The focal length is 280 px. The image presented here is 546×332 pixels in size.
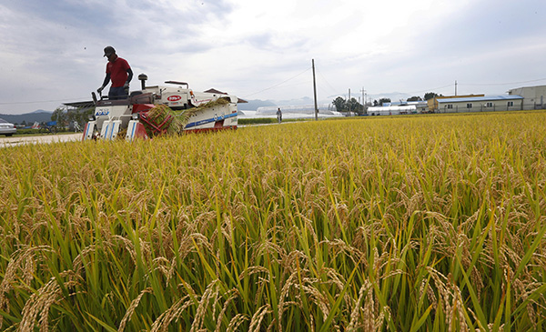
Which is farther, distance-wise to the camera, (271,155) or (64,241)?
(271,155)

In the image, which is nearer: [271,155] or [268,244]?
[268,244]

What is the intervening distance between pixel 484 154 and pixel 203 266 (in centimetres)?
247

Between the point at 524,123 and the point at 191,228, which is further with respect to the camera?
the point at 524,123

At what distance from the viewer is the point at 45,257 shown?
3.35ft

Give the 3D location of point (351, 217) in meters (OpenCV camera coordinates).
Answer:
(0.37, 0.24, 1.32)

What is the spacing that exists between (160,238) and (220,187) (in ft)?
2.02

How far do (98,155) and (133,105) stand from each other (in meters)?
3.61

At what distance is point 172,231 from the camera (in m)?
1.04

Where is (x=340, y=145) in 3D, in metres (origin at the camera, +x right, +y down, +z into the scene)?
(0.95, -0.29, 3.96)

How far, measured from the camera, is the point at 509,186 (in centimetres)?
161

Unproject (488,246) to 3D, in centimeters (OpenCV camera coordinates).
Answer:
(84, 31, 110)

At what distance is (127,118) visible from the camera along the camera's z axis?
22.3ft

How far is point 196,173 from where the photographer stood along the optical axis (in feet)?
7.88

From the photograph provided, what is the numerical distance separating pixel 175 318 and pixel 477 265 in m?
1.12

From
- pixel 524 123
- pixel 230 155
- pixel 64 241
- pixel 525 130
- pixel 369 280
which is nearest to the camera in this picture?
pixel 369 280

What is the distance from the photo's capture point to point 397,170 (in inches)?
83.4

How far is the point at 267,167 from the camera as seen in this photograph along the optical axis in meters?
2.36

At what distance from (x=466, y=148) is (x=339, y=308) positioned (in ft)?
10.3

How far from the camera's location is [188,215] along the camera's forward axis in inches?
54.9

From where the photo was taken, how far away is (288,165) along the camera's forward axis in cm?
230

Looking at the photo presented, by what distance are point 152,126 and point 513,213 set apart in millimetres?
6445

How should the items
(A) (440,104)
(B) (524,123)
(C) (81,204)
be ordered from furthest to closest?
(A) (440,104) > (B) (524,123) > (C) (81,204)
